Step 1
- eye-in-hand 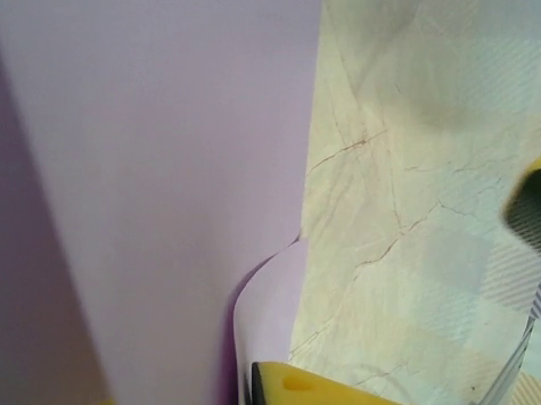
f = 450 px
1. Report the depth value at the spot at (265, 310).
0.118 m
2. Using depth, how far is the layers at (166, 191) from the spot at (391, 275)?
0.124 m
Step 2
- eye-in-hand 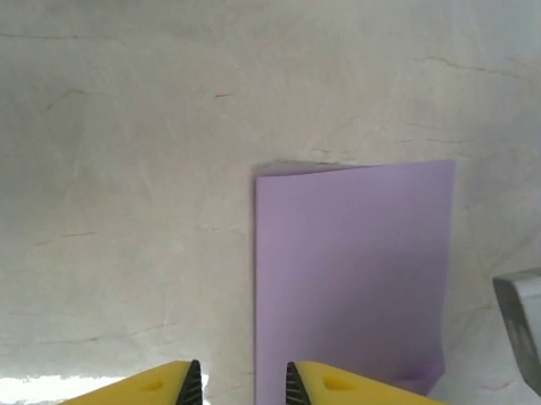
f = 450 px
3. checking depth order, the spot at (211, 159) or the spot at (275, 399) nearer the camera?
the spot at (211, 159)
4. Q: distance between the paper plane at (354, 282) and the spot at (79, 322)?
0.107 m
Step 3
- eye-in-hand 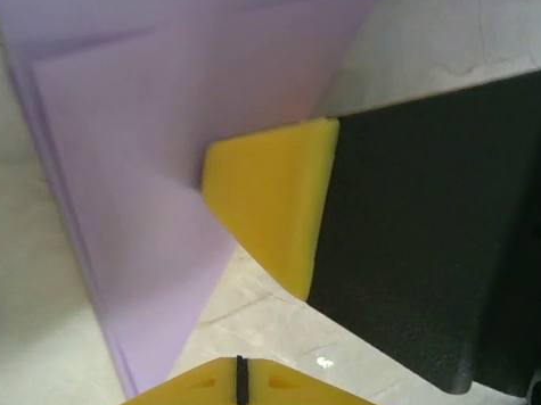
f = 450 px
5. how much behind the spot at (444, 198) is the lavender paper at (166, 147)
0.029 m
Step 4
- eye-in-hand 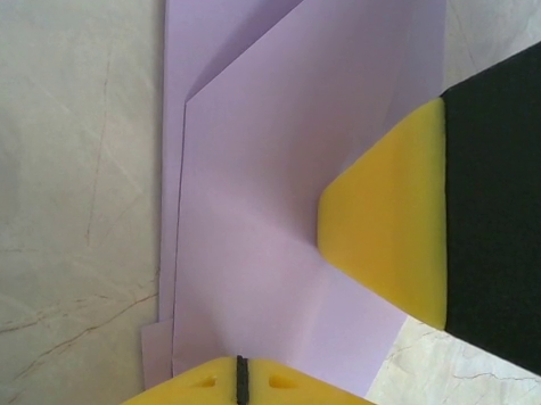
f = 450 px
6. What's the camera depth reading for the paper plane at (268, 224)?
0.105 m
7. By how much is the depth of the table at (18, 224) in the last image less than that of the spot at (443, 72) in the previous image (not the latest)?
0.094 m
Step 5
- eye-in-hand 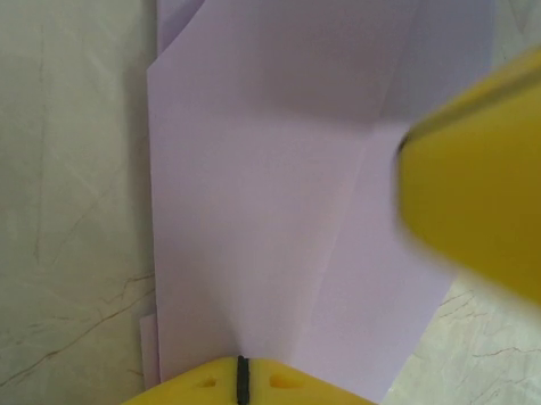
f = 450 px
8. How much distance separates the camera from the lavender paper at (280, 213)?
0.093 m
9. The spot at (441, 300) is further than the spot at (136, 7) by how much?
0.063 m
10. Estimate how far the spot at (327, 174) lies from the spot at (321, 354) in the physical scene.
0.044 m
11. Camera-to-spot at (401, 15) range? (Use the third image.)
0.142 m
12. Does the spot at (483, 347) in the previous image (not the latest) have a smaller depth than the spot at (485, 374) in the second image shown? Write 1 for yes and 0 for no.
1
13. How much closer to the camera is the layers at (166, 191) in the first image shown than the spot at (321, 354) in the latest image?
0.024 m
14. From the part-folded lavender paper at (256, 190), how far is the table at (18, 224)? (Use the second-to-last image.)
0.050 m
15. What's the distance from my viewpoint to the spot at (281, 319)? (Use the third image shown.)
0.147 m
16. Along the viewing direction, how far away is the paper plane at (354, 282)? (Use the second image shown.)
0.185 m
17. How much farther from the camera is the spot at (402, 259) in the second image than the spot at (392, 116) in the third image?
0.120 m
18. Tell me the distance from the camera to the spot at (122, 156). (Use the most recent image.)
0.072 m
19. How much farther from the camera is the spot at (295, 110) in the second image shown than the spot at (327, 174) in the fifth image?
0.059 m
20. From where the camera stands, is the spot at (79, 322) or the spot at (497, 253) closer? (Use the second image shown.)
the spot at (79, 322)
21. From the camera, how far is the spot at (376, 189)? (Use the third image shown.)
0.078 m
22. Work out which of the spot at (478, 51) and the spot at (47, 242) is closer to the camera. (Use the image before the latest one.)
the spot at (47, 242)
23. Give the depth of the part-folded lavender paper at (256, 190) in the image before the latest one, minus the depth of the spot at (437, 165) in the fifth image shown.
0.046 m
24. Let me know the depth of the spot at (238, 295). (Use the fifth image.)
0.090 m
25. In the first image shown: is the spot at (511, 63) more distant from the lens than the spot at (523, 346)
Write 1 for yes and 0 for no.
0
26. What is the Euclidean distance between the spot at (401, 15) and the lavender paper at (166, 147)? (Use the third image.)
0.088 m
